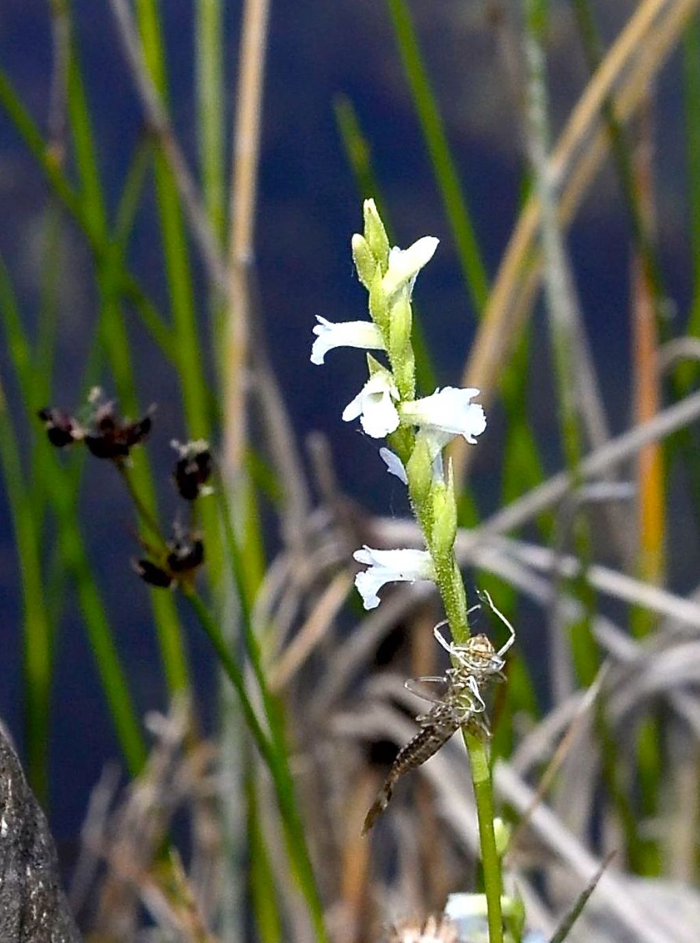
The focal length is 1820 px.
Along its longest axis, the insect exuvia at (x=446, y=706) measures one inch.
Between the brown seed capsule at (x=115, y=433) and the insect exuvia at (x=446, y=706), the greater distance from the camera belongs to the brown seed capsule.
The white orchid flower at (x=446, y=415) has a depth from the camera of seven inches.
